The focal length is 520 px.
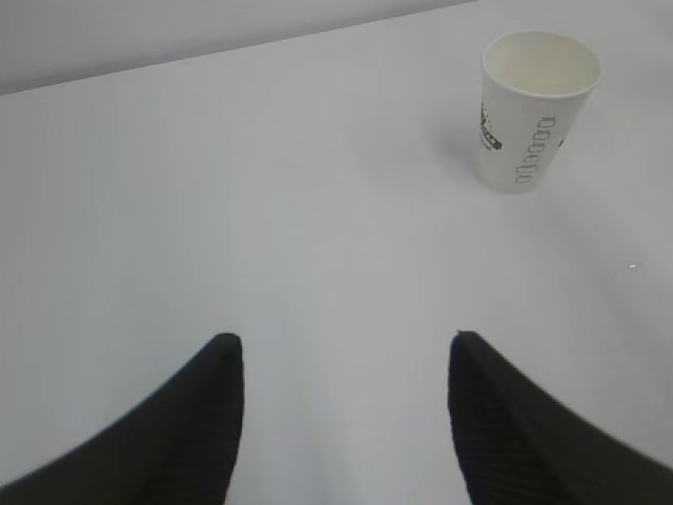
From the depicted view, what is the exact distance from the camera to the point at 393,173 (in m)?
0.491

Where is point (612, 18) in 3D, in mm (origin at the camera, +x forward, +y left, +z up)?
(625, -330, 260)

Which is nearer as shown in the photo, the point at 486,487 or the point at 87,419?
the point at 486,487

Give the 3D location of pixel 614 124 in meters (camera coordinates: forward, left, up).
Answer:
(0.513, -0.273, 0.109)

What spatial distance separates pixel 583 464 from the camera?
0.070m

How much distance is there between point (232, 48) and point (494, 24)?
32.4 cm

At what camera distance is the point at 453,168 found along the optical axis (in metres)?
0.490

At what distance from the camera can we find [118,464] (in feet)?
0.230

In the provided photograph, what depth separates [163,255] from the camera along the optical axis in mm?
445

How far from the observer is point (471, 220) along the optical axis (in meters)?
0.451

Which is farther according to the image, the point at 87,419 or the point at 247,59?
the point at 247,59

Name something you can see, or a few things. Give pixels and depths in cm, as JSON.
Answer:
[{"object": "bare white table", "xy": [264, 210], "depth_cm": 47.0}, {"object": "cup", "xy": [533, 110], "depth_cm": 37.8}]

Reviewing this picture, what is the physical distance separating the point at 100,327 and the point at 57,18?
0.373 meters

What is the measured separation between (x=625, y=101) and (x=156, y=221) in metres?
0.478

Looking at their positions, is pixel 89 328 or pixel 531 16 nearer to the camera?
pixel 89 328

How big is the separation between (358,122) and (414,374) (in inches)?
10.89

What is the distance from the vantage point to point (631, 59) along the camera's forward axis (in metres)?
0.574

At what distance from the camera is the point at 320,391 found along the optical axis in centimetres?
36.3
